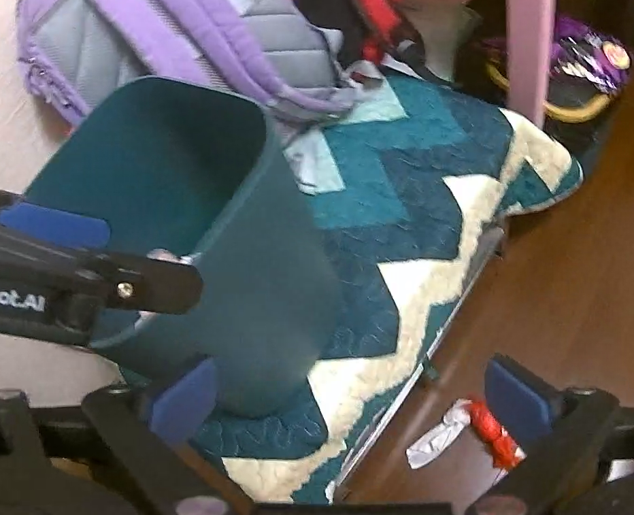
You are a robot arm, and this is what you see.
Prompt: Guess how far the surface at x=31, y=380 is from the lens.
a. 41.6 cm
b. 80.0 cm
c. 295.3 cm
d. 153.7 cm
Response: b

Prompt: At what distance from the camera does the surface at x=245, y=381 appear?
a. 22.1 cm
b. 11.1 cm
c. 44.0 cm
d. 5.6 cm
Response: c

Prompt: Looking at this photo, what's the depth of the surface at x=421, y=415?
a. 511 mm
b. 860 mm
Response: b

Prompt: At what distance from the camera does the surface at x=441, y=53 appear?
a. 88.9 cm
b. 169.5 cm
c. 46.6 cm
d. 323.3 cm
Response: a

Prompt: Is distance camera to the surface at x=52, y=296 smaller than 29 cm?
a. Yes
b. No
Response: a

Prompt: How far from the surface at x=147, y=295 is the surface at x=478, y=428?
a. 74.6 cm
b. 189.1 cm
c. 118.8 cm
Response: a

